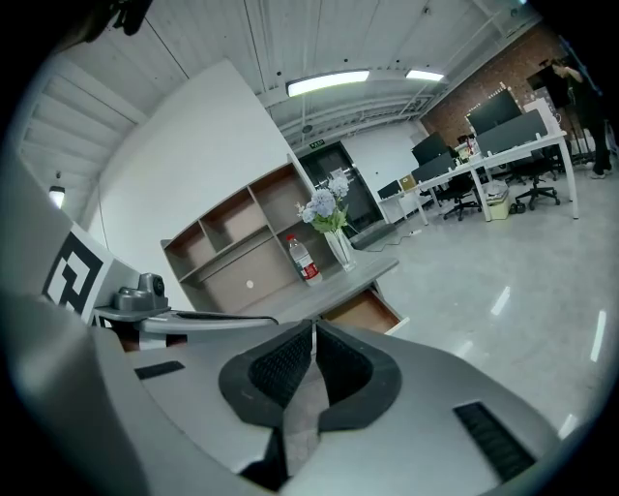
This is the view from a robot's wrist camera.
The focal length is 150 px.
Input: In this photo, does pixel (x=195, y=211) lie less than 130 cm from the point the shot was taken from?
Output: Yes
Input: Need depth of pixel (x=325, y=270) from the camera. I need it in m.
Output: Roughly 0.692 m
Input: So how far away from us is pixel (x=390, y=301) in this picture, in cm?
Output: Roughly 121.9 cm
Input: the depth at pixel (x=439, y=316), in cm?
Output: Roughly 75.8 cm
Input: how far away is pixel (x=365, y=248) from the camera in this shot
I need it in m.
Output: Roughly 3.142 m
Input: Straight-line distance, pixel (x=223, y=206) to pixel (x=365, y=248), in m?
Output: Roughly 2.965 m
